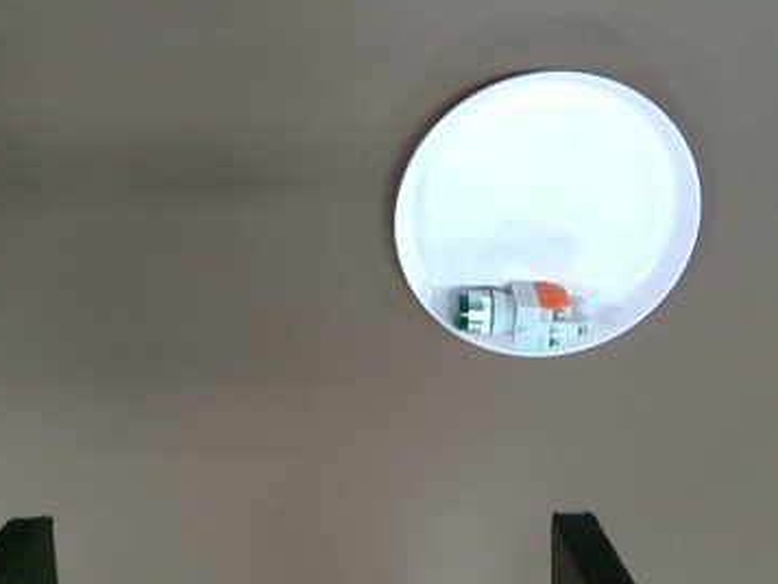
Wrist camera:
Query: how wide the plate at (556, 177) is?
1. 6cm 2. 12cm 3. 8cm 4. 18cm
Result: 4.
